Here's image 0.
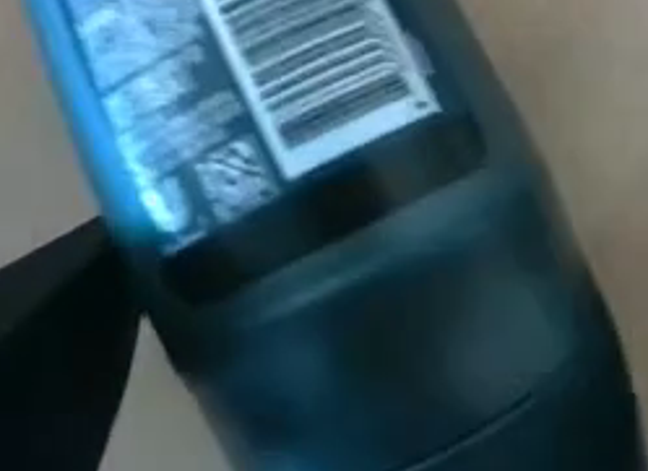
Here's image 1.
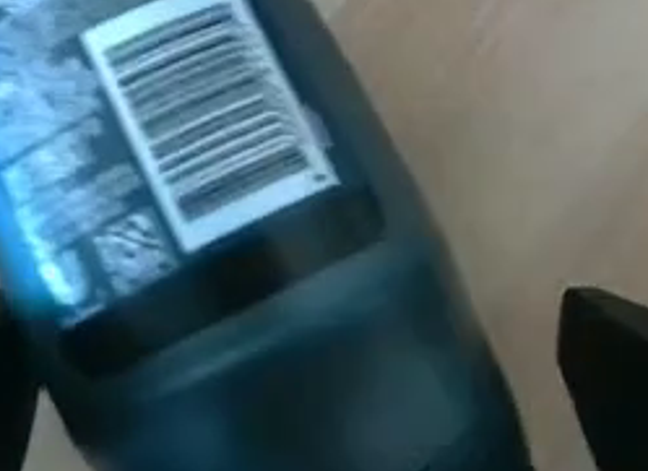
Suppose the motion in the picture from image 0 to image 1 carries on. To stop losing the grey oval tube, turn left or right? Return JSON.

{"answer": "left"}

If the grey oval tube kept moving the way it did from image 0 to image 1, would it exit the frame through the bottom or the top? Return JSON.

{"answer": "the bottom"}

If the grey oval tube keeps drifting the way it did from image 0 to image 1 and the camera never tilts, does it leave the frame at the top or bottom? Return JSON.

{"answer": "bottom"}

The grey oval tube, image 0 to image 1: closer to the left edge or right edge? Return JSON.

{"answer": "left edge"}

